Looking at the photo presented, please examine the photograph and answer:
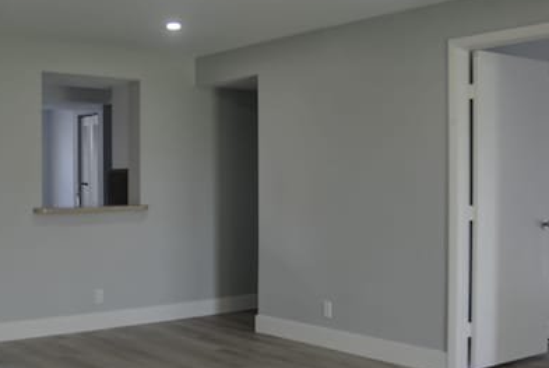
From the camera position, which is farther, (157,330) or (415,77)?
(157,330)

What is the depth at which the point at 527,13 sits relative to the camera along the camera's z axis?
4.63 m

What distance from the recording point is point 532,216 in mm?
5432

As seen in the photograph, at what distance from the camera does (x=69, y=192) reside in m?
10.2

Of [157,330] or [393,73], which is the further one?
[157,330]

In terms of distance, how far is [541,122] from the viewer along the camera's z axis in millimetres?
5477

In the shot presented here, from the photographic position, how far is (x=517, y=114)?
17.4 feet

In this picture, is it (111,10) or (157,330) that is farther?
(157,330)

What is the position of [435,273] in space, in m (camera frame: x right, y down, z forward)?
(1.07, 0.60, 5.10)

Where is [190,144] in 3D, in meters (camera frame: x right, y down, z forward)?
(-0.79, -0.37, 7.07)

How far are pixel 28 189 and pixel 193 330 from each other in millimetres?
1824

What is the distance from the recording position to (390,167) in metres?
5.37

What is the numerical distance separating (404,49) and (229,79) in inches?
75.4

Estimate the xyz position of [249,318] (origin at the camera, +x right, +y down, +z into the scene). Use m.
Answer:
(-0.23, 1.25, 6.99)

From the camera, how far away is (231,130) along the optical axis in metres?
7.35

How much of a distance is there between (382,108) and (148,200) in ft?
7.96

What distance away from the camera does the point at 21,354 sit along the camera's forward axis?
540 cm

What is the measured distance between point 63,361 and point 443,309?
2.65 m

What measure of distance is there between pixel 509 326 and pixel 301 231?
1.70 meters

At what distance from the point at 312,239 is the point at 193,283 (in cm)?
162

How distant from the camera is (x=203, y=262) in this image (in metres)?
7.14
